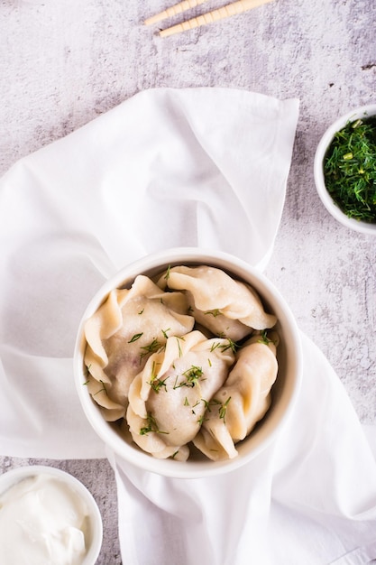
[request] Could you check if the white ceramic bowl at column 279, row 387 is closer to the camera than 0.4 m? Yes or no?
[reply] no
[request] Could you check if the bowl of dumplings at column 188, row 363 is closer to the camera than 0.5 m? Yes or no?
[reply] no
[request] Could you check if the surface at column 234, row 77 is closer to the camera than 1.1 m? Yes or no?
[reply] yes
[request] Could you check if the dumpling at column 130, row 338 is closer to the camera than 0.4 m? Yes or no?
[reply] no
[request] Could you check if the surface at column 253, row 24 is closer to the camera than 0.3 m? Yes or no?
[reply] no
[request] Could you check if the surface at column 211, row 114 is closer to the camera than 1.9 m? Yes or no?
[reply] yes
